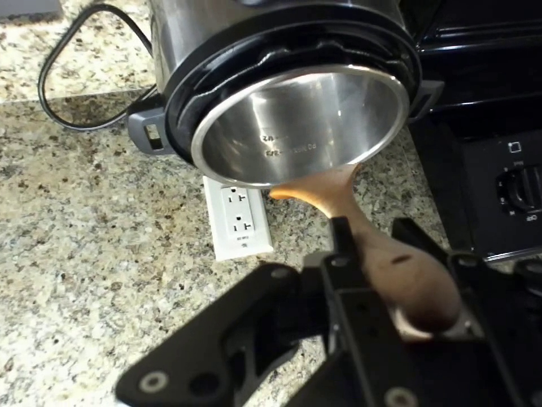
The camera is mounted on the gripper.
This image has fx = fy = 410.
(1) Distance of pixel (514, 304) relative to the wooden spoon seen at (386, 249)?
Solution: Approx. 4.5 centimetres
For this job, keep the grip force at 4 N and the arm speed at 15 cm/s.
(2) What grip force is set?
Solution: The grip force is set to 4 N.
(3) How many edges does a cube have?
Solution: A cube has 12 edges.
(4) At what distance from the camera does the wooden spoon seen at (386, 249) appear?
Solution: Approx. 13.4 centimetres
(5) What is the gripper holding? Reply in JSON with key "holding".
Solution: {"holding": "wooden spoon"}
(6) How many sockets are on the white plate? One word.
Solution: Two
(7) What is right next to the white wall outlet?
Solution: An open steel cooking pot
